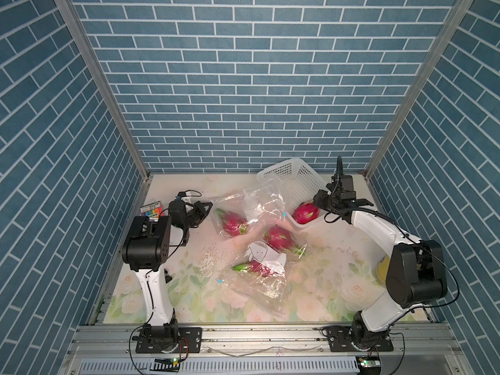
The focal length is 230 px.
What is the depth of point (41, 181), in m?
0.63
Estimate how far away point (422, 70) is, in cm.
85.4
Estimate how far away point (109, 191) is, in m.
0.94
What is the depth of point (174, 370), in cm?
72.8
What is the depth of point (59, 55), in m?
0.70
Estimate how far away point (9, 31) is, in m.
0.55
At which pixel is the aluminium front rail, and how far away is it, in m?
(297, 354), 0.734 m
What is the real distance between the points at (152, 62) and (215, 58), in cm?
23.0
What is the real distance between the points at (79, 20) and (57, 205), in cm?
59.0
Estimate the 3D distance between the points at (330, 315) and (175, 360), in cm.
52.6
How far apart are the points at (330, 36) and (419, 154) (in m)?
0.55
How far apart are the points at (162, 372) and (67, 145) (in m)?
0.77
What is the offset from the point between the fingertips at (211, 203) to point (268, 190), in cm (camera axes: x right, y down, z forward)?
25.1, -5.7, 0.8
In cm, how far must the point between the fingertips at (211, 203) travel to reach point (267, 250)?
32.8
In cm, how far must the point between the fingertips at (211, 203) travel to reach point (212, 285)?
33.5
